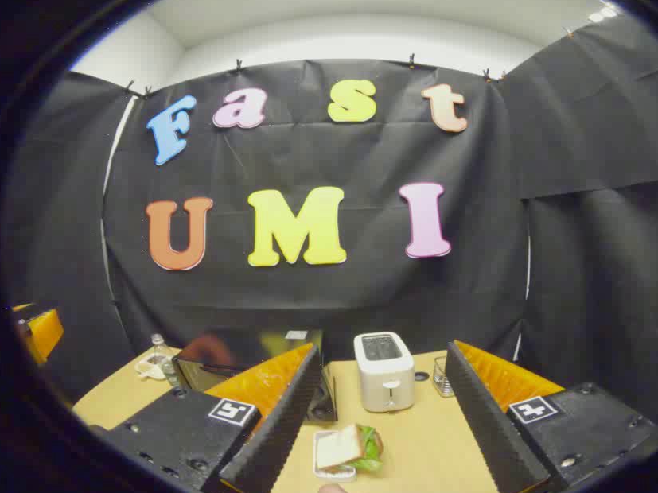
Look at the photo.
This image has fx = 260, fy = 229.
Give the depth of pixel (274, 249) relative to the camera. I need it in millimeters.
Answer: Roughly 924 mm.
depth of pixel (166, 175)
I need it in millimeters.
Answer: Somewhere near 877 mm.
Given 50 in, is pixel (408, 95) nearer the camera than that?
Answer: Yes.
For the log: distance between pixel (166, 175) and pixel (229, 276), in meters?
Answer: Straight line: 0.552 m.
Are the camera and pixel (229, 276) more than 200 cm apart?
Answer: No.
